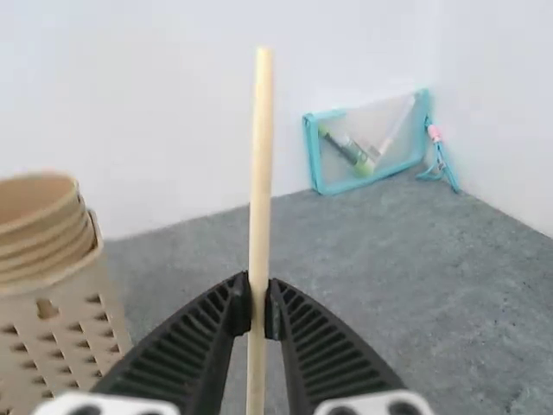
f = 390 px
- which is nearer, the spot at pixel (182,28) or the spot at pixel (334,64)
- The spot at pixel (182,28), it seems.
- What is the distance between the camera and the spot at pixel (488,393)? (in inches)
- Around 11.7 inches.
- Tell me how far into the scene the spot at pixel (85,324) sits, measured from the camera. (in inches)
- Around 10.7 inches.
- How far does the spot at pixel (367,202) lie from the point of view of this shot? (in inches)
- 20.2 inches or so.
- depth from camera for the spot at pixel (200,212)
(in inches)
- It's roughly 21.0 inches from the lens.
- how far away is the spot at pixel (346,22) from the camera in this shot
(in inches)
- Depth: 20.0 inches.
